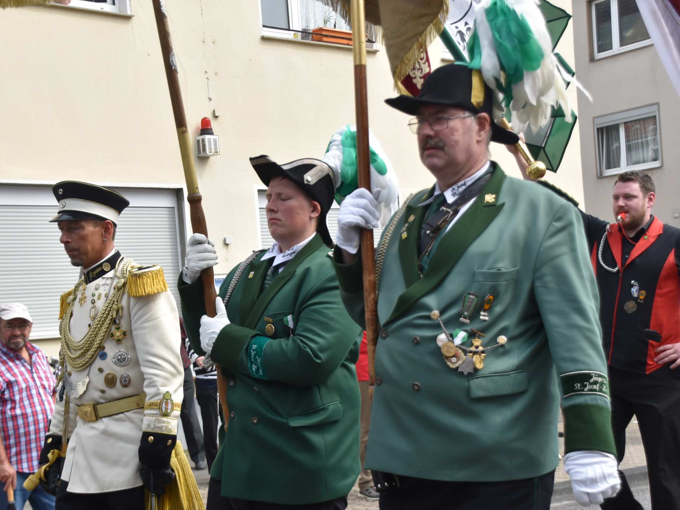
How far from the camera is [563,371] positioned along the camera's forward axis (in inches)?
105

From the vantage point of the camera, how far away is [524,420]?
2756 mm

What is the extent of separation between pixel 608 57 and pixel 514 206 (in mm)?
19389

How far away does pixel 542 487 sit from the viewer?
282cm

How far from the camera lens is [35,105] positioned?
9.10 m

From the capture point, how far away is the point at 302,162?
158 inches

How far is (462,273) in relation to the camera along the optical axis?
9.30 feet

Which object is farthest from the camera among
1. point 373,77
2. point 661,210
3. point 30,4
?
point 661,210

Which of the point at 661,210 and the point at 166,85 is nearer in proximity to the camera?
the point at 166,85

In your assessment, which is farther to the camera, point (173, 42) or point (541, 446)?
point (173, 42)

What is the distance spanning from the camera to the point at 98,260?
437 cm

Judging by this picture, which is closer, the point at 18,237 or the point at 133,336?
the point at 133,336

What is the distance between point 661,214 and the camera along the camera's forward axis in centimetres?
2037

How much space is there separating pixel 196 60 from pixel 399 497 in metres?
8.14

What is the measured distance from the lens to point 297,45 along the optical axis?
1110cm

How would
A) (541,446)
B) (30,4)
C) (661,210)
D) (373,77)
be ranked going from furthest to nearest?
(661,210) > (373,77) > (30,4) > (541,446)

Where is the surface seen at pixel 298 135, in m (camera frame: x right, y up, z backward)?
(-0.50, 1.45, -11.06)

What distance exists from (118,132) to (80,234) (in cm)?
557

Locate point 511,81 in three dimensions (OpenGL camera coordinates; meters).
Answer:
(0.59, 0.60, -3.13)

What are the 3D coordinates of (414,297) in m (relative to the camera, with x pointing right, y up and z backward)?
(0.23, -0.13, -2.88)

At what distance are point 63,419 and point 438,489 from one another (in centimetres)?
223

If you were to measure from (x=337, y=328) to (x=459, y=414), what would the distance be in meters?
0.95

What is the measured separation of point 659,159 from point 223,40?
12867mm
